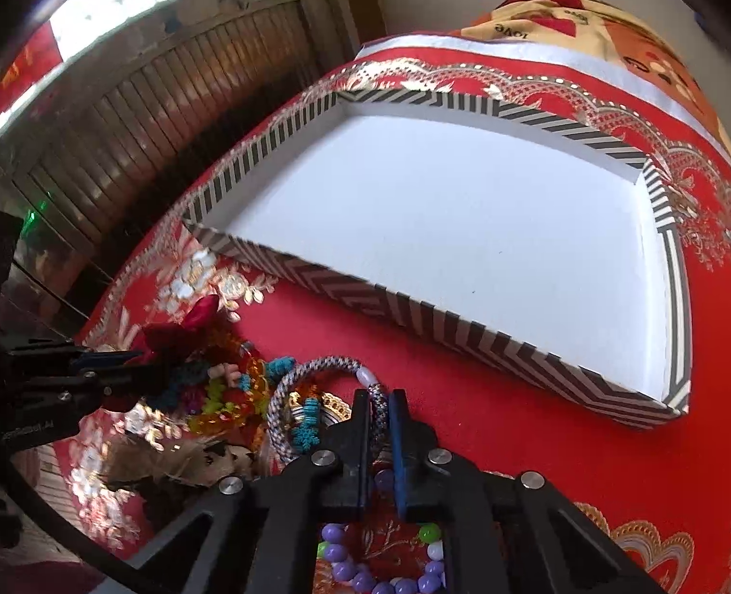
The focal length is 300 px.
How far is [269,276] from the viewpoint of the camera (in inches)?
7.46

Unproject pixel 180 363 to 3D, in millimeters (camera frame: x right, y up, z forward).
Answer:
(-119, -40, 160)

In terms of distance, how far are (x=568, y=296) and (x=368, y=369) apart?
11.4cm

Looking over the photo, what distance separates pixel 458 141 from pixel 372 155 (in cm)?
7.7

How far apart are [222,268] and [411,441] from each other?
0.187 meters

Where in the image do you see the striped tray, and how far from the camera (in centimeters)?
[418,315], 11.8 centimeters

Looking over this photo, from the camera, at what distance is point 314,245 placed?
19.3 centimetres

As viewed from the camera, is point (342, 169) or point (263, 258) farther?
point (342, 169)

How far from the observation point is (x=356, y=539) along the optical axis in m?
0.098

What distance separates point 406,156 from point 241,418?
0.224 metres

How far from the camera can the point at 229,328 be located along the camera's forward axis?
0.574ft

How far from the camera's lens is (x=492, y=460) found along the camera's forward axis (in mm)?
106

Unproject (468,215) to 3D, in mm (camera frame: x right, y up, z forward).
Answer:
(66, 54, 179)

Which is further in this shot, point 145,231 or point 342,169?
point 145,231

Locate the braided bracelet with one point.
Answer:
(322,368)

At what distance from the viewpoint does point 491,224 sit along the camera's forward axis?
171 millimetres

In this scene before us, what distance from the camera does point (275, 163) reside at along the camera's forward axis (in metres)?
0.255

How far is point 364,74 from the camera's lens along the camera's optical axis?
1.151 ft

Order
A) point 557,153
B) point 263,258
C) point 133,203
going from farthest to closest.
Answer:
point 133,203, point 557,153, point 263,258
